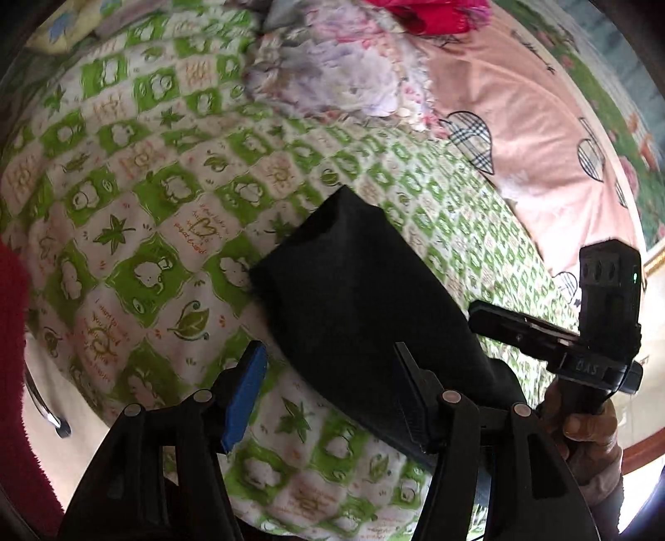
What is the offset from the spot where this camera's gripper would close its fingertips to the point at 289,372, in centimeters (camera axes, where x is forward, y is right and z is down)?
(1.8, -2.3, 2.1)

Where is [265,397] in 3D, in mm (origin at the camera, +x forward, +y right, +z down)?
(134, -35, 67)

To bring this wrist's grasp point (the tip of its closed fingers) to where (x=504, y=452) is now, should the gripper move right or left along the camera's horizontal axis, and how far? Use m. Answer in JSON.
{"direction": "right", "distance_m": 0.054}

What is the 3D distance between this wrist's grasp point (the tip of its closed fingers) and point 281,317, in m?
0.036

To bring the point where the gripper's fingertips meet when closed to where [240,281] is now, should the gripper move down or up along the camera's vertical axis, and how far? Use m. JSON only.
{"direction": "up", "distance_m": 0.034}

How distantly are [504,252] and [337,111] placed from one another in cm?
42.7

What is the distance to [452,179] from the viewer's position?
0.431 m

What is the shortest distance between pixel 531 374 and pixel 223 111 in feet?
2.127

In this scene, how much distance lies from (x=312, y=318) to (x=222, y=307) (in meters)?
0.053

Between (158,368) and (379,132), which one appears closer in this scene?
(158,368)

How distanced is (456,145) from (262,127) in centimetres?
49.8

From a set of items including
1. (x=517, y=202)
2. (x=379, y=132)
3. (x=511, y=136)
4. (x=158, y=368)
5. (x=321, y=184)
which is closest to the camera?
(x=158, y=368)

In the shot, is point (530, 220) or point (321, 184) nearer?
point (321, 184)

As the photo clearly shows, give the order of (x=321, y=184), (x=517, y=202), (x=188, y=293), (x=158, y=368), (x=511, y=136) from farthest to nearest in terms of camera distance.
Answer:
(x=517, y=202) → (x=511, y=136) → (x=321, y=184) → (x=188, y=293) → (x=158, y=368)

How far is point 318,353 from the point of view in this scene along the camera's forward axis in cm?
14.7

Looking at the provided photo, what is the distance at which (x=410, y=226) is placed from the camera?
0.294 m

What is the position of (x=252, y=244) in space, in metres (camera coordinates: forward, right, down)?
(0.167, -0.050, -0.024)

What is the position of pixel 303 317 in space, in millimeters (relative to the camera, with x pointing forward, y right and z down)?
(149, -14, 22)

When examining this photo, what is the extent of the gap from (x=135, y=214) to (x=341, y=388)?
0.168 meters

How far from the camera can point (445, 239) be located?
13.23 inches

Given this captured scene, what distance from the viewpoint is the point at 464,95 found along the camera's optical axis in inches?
16.42

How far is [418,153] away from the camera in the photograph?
1.269ft

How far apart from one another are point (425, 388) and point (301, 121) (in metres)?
0.293

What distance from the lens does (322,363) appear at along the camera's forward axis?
5.75 inches

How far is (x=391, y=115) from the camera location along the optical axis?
378 millimetres

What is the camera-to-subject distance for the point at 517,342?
5.21 inches
